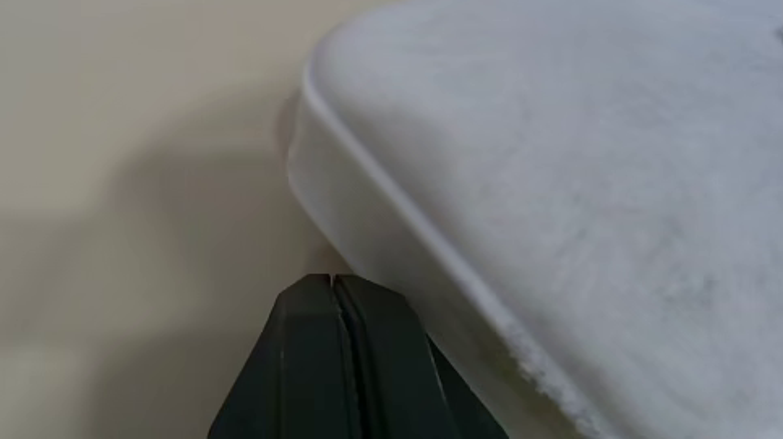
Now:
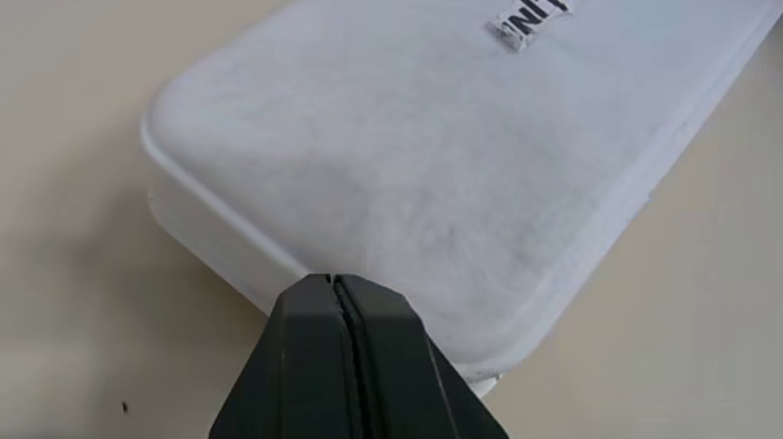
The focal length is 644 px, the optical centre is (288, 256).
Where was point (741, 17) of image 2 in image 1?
out of view
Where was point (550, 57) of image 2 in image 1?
out of view
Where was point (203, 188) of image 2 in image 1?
moved
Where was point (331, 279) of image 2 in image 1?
moved
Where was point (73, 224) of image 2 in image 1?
out of view
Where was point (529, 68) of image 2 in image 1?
out of view
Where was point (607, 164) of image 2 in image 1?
out of view
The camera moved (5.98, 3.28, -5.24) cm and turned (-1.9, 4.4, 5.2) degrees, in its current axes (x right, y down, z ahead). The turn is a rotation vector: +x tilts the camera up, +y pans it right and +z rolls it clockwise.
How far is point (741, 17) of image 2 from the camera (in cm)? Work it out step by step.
Match in image 1: out of view, so can't triangulate
Depth by eye ≈ 15.2 cm
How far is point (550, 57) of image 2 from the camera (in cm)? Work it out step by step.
Match in image 1: out of view, so can't triangulate
Depth by eye ≈ 13.0 cm
